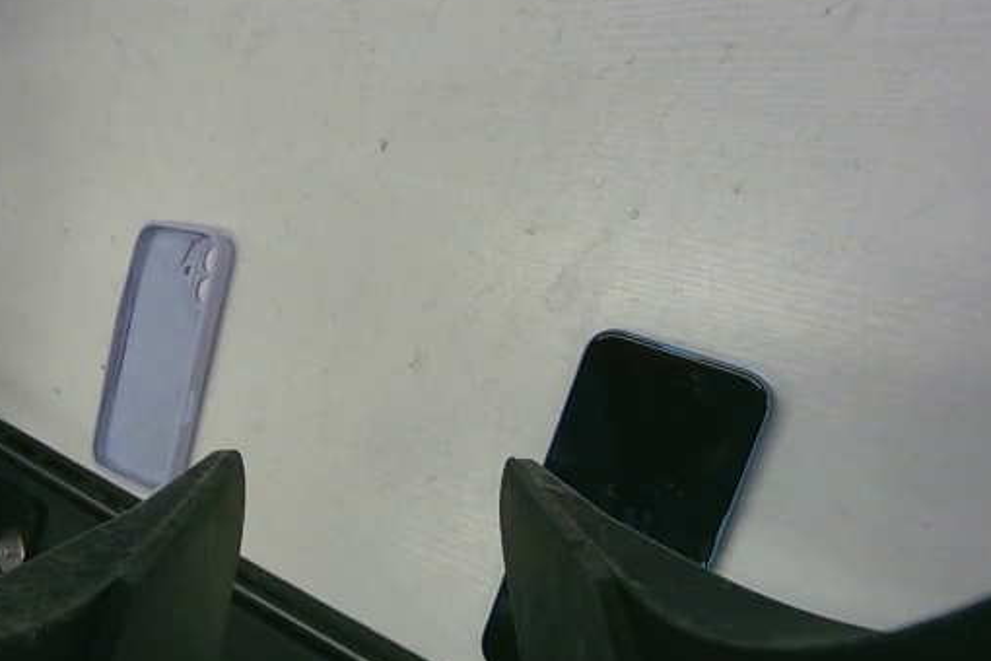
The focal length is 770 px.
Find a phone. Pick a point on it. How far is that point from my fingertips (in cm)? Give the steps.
Where the fingertips would meet: pixel (371, 469), depth ≈ 14.9 cm
Phone: pixel (659, 422), depth ≈ 27.9 cm
Ahead = object depth - fingertip depth = 27.9 - 14.9 = 13.0 cm
Right of the fingertips ≈ 10.3 cm
Down from the fingertips ≈ 0.0 cm
Distance = sqrt(ahead^2 + right^2 + down^2) = sqrt(13.0^2 + 10.3^2 + 0.0^2) = 16.6 cm
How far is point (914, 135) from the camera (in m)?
0.250
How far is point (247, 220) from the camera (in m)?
0.417
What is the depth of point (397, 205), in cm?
36.3
